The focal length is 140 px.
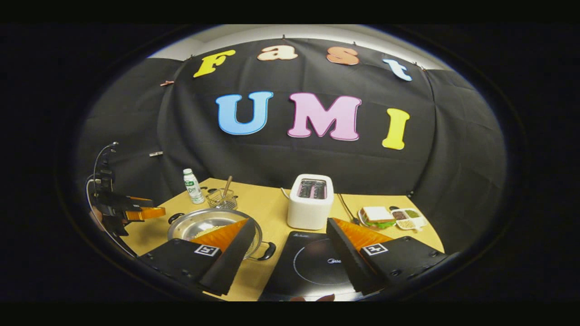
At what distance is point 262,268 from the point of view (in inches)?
9.41

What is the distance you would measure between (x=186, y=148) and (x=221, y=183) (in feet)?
1.27

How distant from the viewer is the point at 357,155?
65.6 cm

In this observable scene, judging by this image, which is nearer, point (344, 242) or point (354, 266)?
point (354, 266)

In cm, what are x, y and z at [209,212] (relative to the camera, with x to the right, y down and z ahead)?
(-25.0, 13.5, 35.2)

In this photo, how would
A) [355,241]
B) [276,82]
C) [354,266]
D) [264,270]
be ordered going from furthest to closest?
[276,82]
[264,270]
[355,241]
[354,266]

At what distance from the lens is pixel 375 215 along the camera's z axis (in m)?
0.38

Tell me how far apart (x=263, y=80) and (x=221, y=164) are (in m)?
0.68

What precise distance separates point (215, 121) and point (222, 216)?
2.232 feet

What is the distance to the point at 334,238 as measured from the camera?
115 millimetres

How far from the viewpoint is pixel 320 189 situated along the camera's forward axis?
421 mm

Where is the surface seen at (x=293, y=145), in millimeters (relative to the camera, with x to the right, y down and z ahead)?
(19, -167, 705)

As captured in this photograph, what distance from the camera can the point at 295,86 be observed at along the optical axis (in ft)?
1.85

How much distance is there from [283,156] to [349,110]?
455 millimetres

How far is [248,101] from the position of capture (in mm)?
645

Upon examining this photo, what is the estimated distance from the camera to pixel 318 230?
38.8cm

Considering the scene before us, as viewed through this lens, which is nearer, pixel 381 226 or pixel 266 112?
pixel 381 226

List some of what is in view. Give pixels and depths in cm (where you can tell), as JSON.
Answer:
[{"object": "cooktop", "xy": [312, 265]}, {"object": "small divided dish", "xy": [407, 218]}, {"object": "pot", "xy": [199, 222], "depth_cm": 32.0}, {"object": "sandwich plate", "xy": [376, 217], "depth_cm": 37.3}]
